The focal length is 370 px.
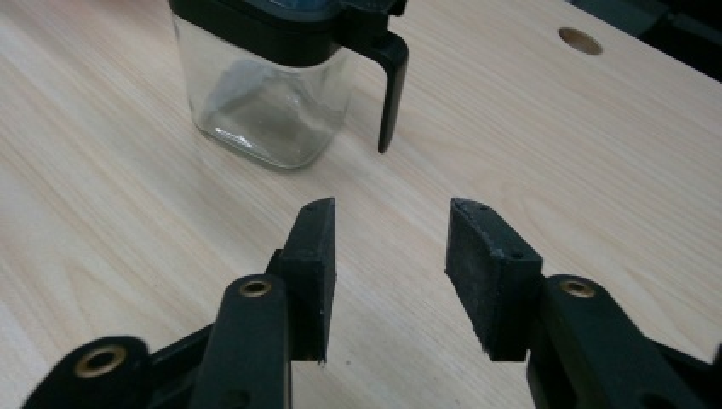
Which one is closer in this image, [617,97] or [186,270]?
[186,270]

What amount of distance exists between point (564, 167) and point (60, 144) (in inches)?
11.66

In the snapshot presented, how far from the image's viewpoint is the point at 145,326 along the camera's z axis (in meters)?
0.142

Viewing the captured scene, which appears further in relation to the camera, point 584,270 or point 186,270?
point 584,270

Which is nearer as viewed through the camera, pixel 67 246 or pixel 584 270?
pixel 67 246

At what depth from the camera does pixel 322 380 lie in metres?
0.144

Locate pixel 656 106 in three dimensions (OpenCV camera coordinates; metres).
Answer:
(0.268, -0.089, 0.331)

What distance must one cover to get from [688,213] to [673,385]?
277mm

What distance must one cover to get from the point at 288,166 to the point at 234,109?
39 millimetres

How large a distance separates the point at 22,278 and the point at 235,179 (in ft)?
0.301

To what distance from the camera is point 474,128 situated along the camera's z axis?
0.838 ft

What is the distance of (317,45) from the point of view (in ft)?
0.449

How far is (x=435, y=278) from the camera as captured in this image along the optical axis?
0.594 feet

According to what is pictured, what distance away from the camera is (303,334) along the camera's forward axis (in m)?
0.076

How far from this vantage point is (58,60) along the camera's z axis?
8.25 inches

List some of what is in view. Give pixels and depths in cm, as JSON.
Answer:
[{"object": "jar", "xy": [275, 87], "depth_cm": 16.8}]

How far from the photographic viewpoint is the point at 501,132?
0.851 feet

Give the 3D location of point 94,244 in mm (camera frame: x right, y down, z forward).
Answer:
(-112, 17, 155)
